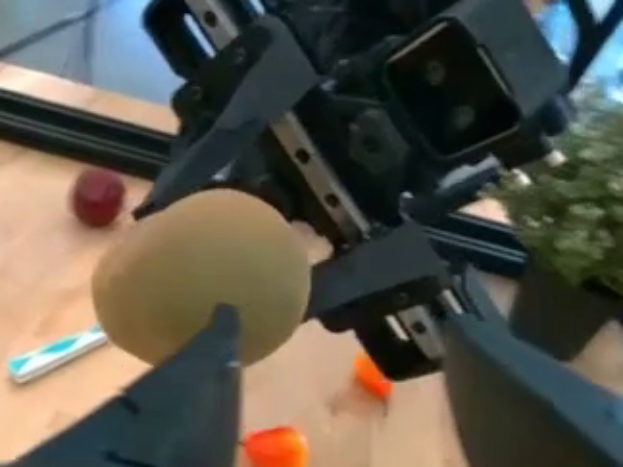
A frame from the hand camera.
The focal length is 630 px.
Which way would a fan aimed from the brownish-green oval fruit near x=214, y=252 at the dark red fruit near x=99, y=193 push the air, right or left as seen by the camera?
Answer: left
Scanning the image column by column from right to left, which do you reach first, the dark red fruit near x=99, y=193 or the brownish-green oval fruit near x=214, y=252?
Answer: the brownish-green oval fruit
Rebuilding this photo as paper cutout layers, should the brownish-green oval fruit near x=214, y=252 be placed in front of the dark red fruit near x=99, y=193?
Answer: yes
